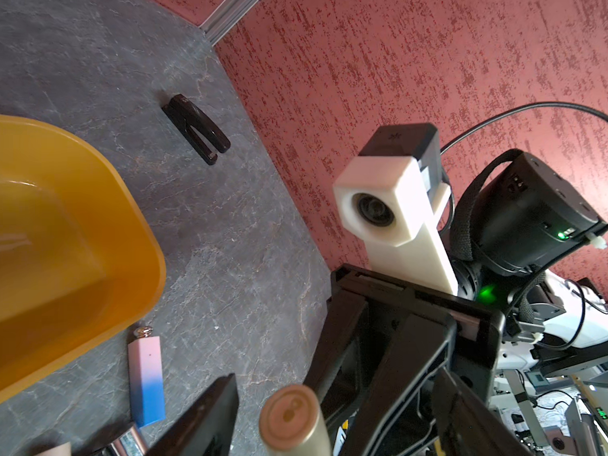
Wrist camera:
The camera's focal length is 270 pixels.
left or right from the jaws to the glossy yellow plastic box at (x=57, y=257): Left.
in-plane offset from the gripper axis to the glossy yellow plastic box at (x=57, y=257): 244 mm left, 37 mm down.
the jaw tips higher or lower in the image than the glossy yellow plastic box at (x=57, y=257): Lower.
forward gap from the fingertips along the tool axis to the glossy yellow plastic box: 141 mm.
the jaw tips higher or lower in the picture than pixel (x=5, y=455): Higher.
